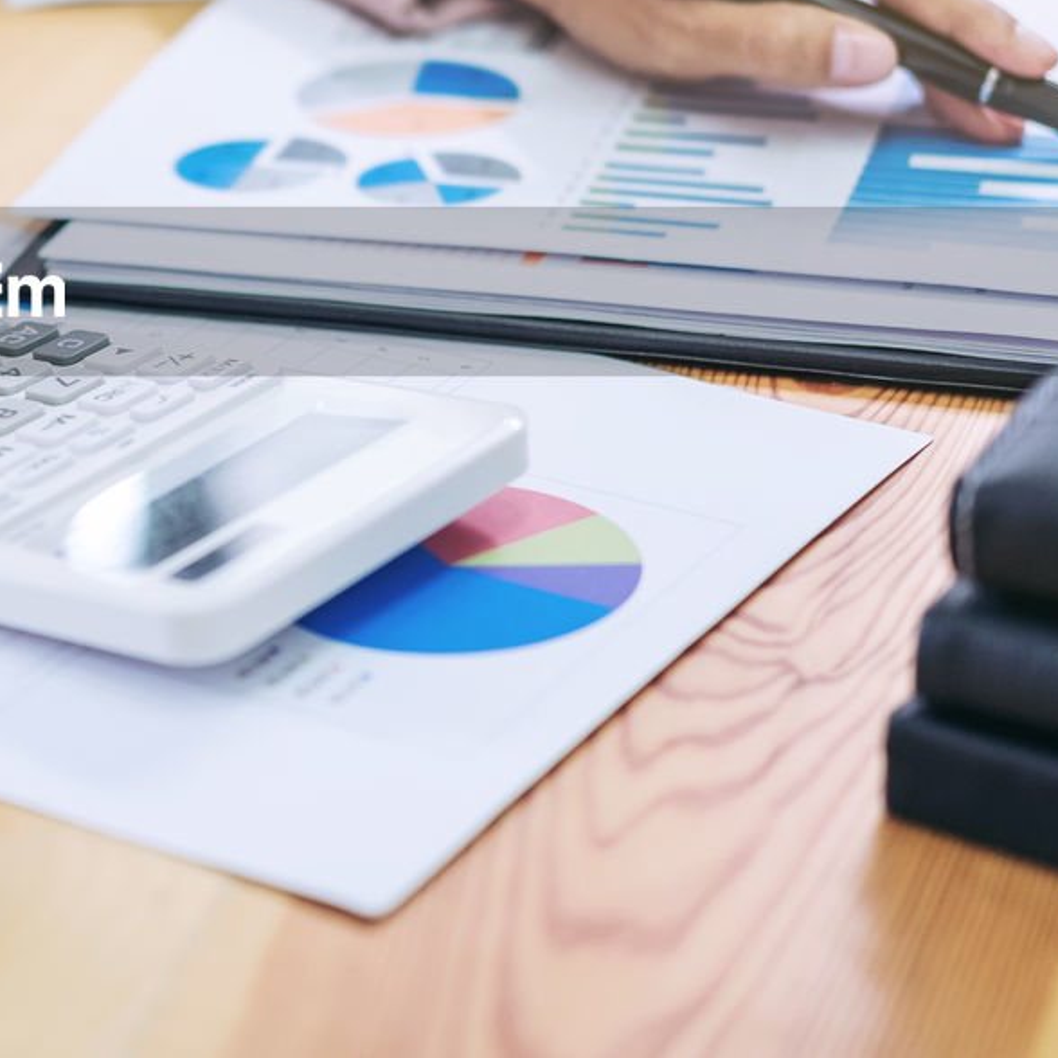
Find the distance between the paper with charts at (x=103, y=727) and the calculator display screen at (x=211, y=492). Report lengths in centimeters. Number only.
Answer: 5.4
how far away is the white calculator at (x=94, y=484) from the camera in this shot
Report lengths in centimeters. Number only.
Answer: 53.2
